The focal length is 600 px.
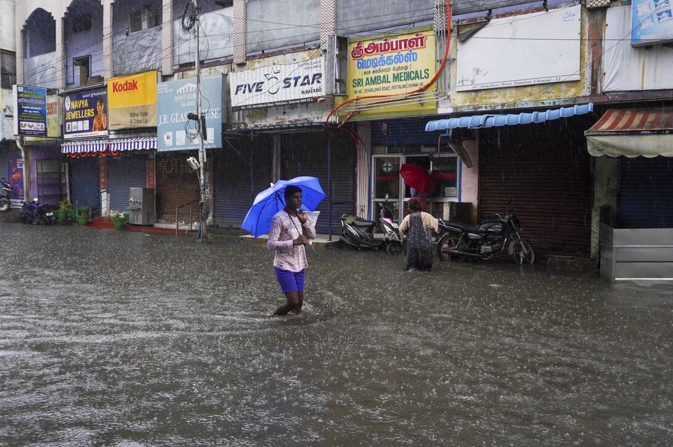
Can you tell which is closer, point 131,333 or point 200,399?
point 200,399

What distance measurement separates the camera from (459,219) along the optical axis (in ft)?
44.4

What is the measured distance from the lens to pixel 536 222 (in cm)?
1322

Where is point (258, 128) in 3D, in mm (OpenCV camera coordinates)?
(-2150, -2603, 16557)

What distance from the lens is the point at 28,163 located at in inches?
998

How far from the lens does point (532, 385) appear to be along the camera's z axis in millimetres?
4881

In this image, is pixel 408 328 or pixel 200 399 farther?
pixel 408 328

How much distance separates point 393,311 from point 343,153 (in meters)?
9.22

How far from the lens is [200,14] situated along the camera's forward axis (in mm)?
18554

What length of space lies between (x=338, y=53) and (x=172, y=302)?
8.48 m

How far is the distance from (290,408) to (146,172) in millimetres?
19383

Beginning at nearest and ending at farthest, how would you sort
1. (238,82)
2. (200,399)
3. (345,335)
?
(200,399), (345,335), (238,82)

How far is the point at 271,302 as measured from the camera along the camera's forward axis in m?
8.44

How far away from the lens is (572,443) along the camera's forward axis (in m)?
3.78

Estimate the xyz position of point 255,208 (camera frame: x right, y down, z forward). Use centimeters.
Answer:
(-97, -18, 723)

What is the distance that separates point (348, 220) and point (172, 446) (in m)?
11.4

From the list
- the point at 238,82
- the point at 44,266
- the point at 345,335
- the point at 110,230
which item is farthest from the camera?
the point at 110,230

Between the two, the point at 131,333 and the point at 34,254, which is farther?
the point at 34,254

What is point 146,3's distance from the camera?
2157 centimetres

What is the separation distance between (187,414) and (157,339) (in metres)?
2.31

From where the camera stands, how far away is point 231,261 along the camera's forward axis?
12.8 metres

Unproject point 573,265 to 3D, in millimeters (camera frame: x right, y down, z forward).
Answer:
(4516, 801, 11507)

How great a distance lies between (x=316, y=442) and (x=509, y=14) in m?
10.7
